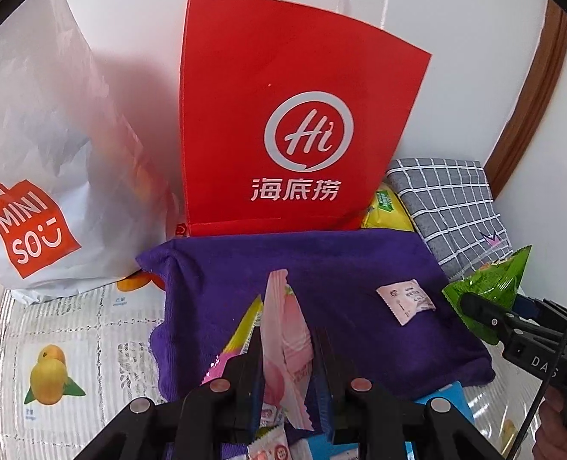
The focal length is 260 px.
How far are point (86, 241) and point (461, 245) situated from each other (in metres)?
0.49

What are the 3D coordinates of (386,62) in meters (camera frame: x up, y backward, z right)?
(0.156, -0.190, 0.090)

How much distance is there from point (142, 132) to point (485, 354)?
19.05 inches

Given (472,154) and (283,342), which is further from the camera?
(472,154)

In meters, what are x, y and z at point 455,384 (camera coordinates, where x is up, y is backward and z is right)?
(-0.132, -0.167, 0.156)

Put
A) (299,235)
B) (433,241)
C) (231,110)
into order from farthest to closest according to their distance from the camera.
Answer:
(433,241), (299,235), (231,110)

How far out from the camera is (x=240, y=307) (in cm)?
25.5

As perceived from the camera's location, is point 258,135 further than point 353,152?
No

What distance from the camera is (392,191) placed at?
0.39 meters

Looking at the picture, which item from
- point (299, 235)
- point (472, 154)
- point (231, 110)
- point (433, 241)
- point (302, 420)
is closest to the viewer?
point (302, 420)

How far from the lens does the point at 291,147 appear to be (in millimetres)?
234

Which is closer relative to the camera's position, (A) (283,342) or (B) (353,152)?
(A) (283,342)

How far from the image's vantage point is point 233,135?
21.0 cm

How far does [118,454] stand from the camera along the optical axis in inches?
1.45

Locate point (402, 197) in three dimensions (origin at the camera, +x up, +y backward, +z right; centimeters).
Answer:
(5.3, -36.4, 17.6)

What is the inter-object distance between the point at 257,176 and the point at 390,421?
0.23m

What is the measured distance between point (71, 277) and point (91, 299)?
4.4cm

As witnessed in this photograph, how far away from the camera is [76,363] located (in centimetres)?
17.0

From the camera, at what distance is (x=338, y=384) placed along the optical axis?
0.07 meters

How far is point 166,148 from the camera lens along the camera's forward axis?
299 mm

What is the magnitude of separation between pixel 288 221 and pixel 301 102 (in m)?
0.14

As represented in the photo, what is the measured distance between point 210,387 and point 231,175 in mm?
201

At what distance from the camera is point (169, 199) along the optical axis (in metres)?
0.28
